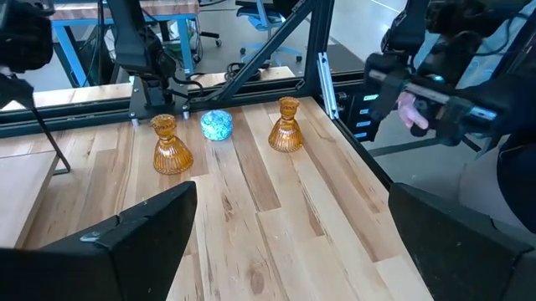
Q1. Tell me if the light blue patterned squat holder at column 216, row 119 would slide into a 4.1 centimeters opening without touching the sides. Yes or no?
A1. no

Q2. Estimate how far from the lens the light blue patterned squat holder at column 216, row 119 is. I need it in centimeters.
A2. 53 centimeters

